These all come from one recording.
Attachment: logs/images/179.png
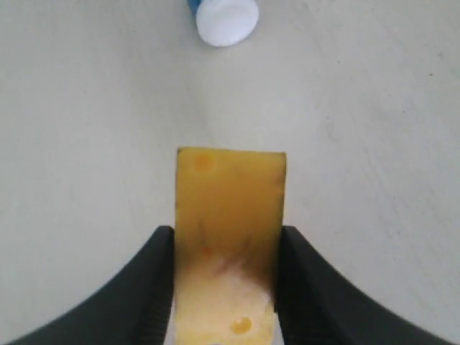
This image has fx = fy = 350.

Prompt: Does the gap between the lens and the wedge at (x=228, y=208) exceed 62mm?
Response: yes

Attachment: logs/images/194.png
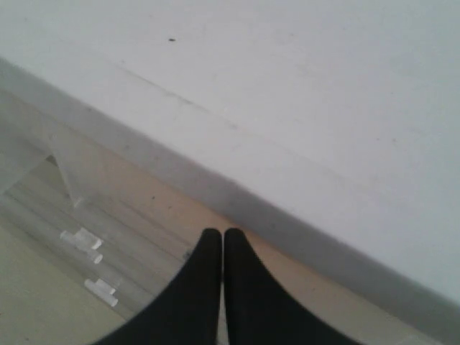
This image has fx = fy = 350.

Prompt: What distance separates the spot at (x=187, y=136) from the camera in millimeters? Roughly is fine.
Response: about 99mm

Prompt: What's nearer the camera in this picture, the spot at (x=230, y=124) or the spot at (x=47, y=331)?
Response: the spot at (x=230, y=124)

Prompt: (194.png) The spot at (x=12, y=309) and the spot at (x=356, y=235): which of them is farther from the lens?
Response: the spot at (x=12, y=309)

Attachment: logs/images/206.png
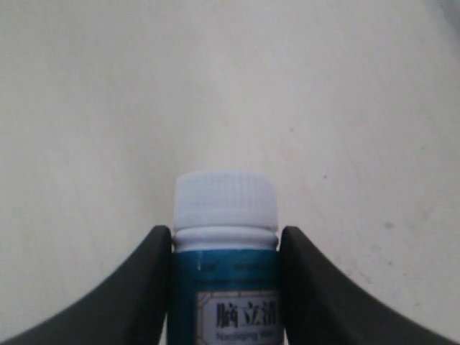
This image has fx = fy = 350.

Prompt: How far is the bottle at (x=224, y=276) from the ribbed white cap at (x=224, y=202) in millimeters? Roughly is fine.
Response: about 20mm

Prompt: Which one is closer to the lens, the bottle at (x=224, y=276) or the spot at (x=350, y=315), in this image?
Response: the spot at (x=350, y=315)

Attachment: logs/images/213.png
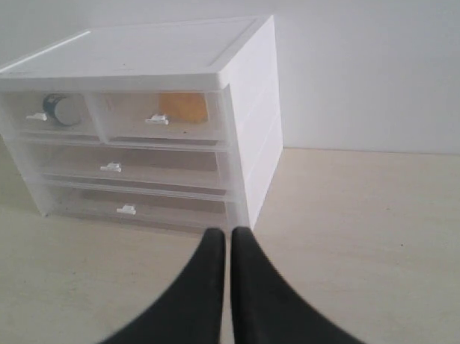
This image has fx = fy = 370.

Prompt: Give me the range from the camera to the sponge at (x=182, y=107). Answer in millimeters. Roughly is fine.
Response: about 429mm

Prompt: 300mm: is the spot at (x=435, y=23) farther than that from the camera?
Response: yes

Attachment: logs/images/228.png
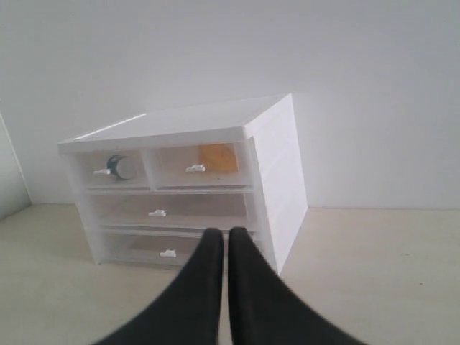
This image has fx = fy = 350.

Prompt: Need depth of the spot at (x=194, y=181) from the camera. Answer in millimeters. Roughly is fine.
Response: about 527mm

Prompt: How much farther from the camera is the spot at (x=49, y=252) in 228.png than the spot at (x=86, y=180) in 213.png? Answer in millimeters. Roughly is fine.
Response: 221mm

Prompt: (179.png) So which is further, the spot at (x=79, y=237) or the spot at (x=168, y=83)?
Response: the spot at (x=168, y=83)

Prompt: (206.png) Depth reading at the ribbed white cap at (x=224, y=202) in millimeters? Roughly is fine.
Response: about 100mm

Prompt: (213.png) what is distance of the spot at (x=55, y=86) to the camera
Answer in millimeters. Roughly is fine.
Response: about 437mm

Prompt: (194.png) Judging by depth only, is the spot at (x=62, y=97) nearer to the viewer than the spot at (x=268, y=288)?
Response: no

